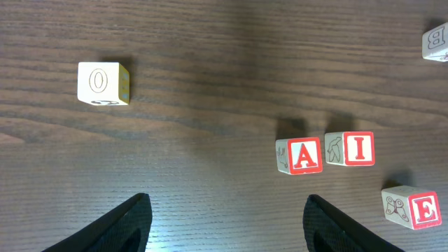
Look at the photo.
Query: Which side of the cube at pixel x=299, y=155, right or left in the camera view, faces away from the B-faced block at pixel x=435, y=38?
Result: left
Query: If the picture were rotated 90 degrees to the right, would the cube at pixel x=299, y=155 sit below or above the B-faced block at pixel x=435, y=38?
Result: above
